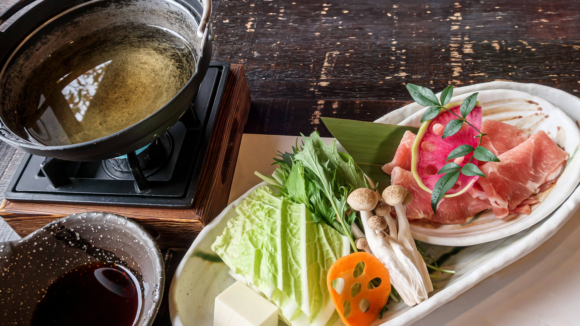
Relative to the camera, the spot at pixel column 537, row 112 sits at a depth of 40.7 cm.
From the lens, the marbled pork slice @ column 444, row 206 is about 38.0 cm away.
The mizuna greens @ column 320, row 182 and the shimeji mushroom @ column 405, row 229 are 7.7 cm apart.
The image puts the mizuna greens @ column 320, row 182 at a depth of 38.0 cm.
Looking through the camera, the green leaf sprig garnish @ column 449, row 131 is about 35.1 cm away.
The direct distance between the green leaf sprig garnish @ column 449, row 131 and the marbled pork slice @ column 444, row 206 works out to 6.6 cm.
